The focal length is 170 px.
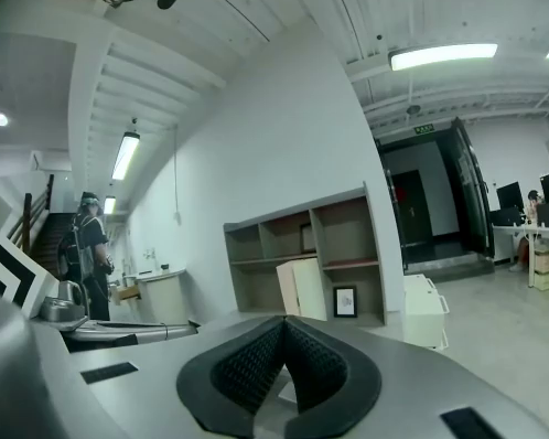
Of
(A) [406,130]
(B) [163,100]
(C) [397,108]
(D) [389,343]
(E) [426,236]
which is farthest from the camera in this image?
(E) [426,236]

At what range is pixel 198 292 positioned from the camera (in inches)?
57.84

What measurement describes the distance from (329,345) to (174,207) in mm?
2064

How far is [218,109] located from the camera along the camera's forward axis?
4.470 ft

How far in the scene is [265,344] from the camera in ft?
0.262

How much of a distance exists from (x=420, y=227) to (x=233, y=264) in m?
3.936

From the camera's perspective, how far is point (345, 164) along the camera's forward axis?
760 millimetres

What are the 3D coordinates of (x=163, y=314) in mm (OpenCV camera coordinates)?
(-938, 768, 1132)

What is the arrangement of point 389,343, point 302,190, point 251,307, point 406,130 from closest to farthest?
point 389,343 < point 302,190 < point 251,307 < point 406,130

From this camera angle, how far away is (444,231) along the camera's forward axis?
2453 millimetres

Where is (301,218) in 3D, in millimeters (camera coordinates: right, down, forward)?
(145, -4, 890)

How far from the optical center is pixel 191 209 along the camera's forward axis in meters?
1.539

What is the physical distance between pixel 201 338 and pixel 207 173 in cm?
149.4

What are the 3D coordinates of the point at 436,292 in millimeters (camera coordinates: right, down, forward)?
(1192, 527, 840)

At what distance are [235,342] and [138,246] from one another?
3.850m

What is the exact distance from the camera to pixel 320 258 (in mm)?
705

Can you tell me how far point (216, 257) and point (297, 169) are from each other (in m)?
0.919

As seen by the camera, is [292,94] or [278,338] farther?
[292,94]

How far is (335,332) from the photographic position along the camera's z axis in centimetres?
7.5

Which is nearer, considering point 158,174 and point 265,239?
point 265,239

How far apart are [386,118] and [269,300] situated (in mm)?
3079

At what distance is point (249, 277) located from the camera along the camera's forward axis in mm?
1093

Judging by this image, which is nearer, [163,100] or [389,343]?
[389,343]
